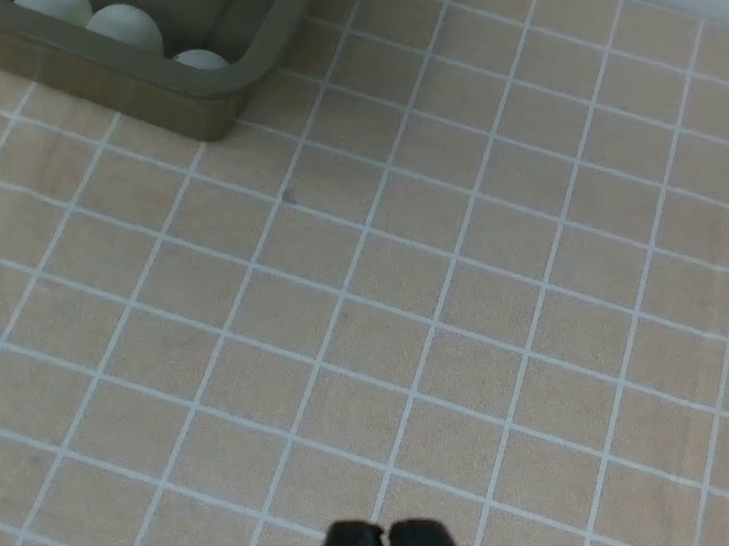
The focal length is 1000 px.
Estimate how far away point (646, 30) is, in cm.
58.0
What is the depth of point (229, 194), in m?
0.515
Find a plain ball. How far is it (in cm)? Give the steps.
Position in the image: (122, 21)
Edge pixels: (95, 12), (161, 36)
Size in the image = √((161 - 95)² + (36 - 12)²) = 70 px
True size ≈ 3.4 cm
Distance = focal length · true size / size in the image = 1000 · 3.4 / 70 = 48.6 cm
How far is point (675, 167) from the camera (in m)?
0.544
